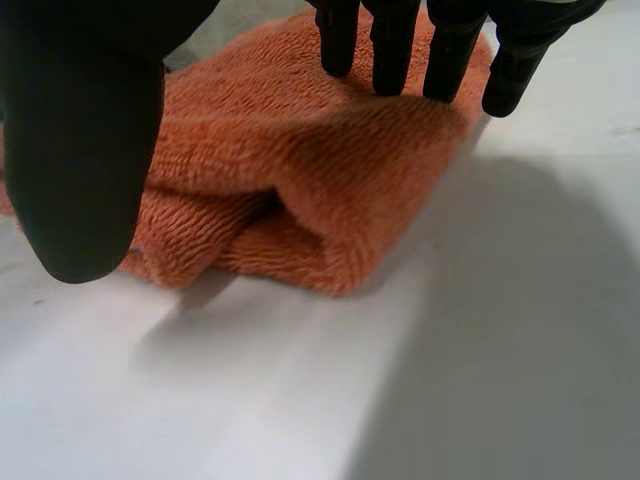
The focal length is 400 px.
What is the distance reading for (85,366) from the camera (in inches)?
6.97

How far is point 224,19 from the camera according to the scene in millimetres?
799

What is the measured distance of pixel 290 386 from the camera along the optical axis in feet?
0.477

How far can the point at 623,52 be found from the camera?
277mm

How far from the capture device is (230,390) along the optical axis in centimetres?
15.1

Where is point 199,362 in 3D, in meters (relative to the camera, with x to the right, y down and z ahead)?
(-0.049, 0.052, 0.164)

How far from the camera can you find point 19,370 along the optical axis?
18.6 centimetres

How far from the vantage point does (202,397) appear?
15.1cm

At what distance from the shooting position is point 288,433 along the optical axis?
0.435ft

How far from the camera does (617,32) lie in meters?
0.314
